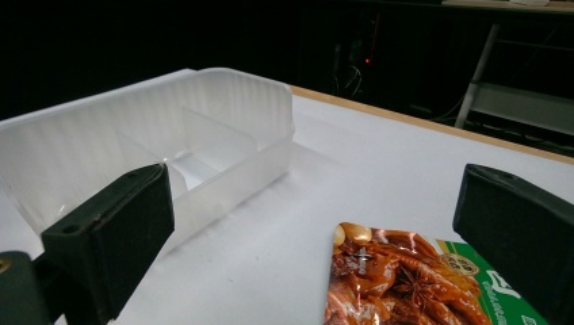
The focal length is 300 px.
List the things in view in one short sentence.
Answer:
There is a translucent divided plastic container, a food packet and two black gripper fingers over a white table, with a dark background.
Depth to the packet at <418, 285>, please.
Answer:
About 19.7 cm
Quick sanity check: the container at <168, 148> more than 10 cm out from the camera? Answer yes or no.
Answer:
Yes
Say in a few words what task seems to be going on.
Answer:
Picking up a food packet, perhaps to put in a container.
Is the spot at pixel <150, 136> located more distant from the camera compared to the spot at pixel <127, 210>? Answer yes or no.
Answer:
Yes
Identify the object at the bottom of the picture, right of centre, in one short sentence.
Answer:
It is a food packet with a picture of reddish-brown cooked food and a green section.
